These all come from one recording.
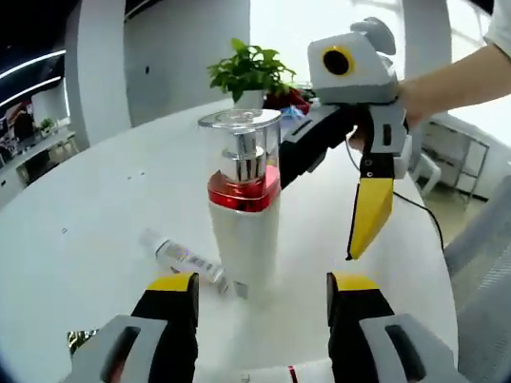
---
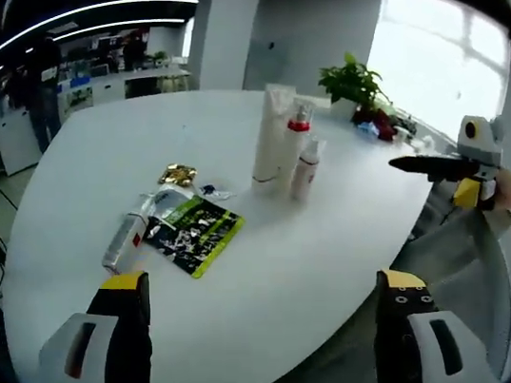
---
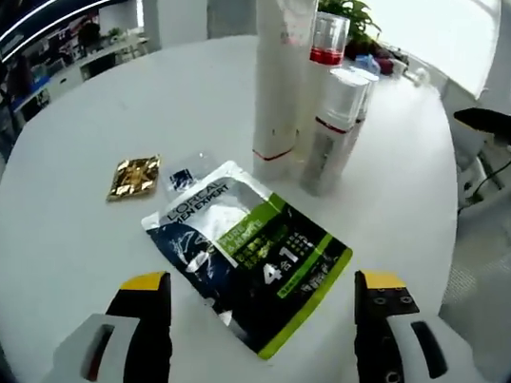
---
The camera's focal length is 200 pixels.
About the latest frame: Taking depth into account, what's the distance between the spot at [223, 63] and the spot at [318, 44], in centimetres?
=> Approx. 45.5 centimeters.
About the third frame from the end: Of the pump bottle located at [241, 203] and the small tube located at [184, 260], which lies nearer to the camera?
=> The pump bottle.
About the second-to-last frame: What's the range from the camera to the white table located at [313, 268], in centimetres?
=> Approx. 24.5 centimeters.
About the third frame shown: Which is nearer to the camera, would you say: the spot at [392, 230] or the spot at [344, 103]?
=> The spot at [344, 103].
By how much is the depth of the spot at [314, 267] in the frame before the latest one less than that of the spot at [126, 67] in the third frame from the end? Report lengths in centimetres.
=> 205.2 centimeters.
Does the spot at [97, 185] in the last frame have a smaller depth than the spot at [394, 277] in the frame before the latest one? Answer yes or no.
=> No.
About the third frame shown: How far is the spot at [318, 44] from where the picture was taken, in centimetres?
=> Approx. 13.3 centimeters.
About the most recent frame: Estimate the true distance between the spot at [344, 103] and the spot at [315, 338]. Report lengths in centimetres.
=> Approx. 17.3 centimeters.
